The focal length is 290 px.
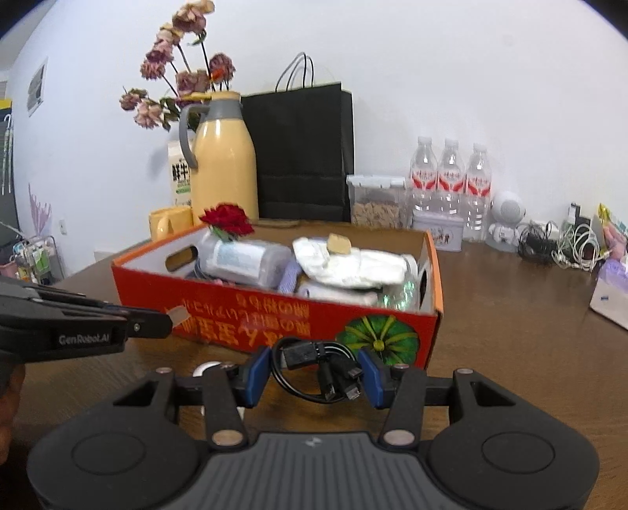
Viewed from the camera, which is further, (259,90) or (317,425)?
(259,90)

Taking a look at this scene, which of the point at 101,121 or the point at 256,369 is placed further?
the point at 101,121

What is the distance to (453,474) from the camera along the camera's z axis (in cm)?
4.2

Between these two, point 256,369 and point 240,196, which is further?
point 240,196

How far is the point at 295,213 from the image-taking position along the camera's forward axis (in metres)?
0.620

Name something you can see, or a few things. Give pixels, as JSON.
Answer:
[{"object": "white cap", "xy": [201, 368]}, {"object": "coiled black cable", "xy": [314, 367]}]

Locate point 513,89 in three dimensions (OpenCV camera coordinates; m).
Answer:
(0.456, -0.444, 0.438)

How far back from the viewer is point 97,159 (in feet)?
2.977

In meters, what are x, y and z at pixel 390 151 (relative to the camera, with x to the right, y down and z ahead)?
(0.174, -0.302, 0.607)

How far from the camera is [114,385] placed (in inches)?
7.75

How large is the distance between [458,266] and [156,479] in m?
0.497

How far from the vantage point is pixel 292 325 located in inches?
8.24

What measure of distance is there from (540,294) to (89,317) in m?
0.507

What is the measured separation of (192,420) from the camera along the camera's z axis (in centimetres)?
17.4

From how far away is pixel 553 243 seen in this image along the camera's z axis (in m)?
0.484

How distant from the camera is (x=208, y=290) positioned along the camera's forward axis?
222 millimetres

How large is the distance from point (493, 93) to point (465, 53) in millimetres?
114

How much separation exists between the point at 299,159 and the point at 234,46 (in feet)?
1.458
